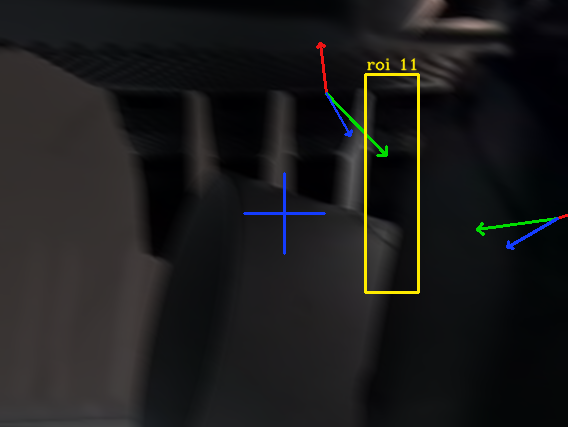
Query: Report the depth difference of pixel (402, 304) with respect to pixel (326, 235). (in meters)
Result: About -0.049 metres
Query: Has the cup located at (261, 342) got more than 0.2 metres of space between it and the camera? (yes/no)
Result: No
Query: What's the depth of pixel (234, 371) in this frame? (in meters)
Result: About 0.101 metres
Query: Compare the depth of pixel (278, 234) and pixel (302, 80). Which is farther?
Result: Pixel (278, 234)
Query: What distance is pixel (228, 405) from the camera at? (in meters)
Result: About 0.099 metres
